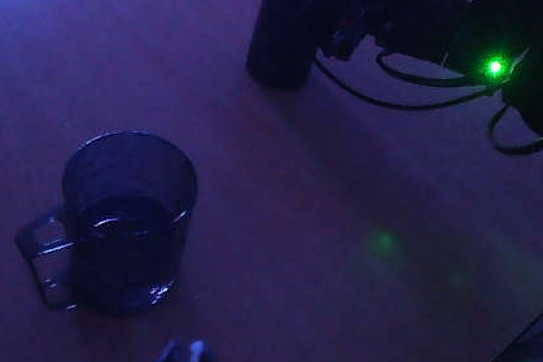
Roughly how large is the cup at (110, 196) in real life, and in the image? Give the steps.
Physical size ≈ 11.7 cm
Edge pixels: (84, 303), (127, 131)
Apparent size = √((127 − 84)² + (303 − 131)²) = 177 px
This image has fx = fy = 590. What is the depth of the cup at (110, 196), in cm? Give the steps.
Depth = focal length × physical size ÷ apparent size = 590 × 11.7 ÷ 177 = 39.0 cm
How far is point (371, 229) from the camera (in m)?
0.473
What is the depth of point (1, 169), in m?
0.448
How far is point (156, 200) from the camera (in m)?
0.383
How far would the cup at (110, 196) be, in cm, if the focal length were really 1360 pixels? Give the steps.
Depth = focal length × physical size ÷ apparent size = 1360 × 11.7 ÷ 177 = 89.9 cm
